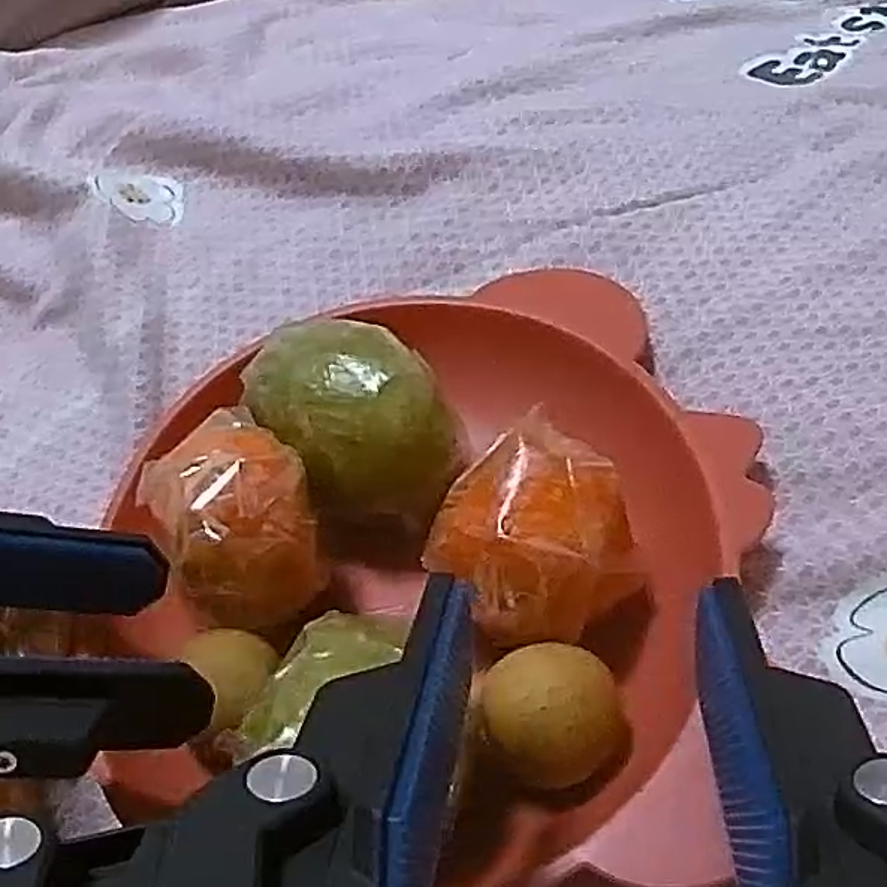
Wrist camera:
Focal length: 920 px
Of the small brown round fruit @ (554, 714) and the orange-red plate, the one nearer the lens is the small brown round fruit.
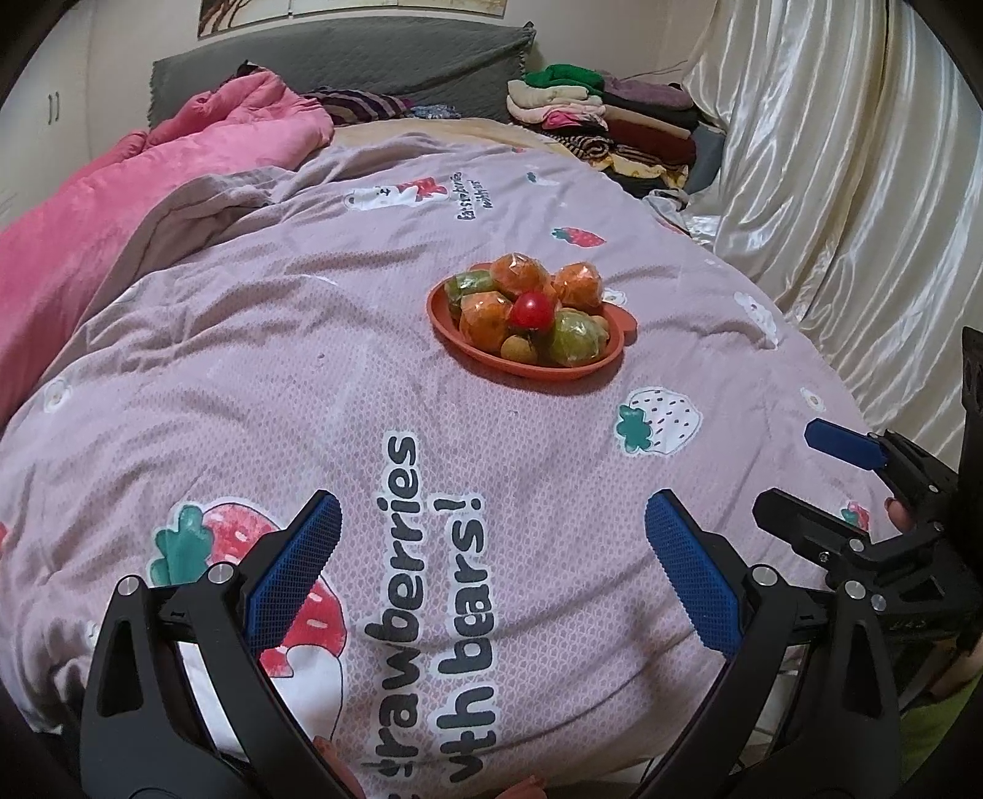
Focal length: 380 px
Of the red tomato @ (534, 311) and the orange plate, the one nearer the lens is the red tomato.
